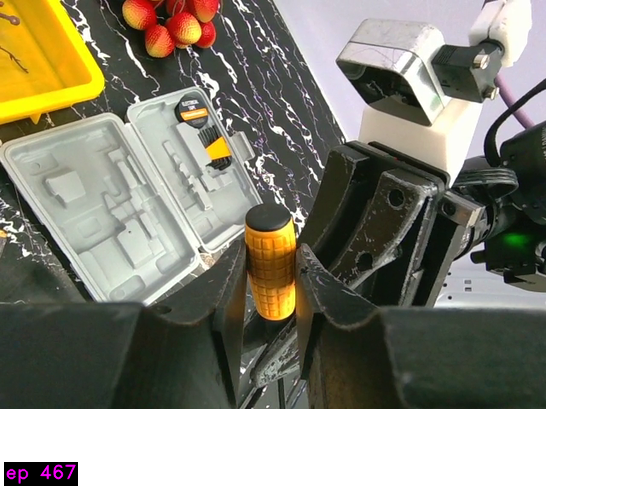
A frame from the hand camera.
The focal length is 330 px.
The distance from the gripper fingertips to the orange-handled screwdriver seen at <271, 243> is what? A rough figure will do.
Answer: 21 mm
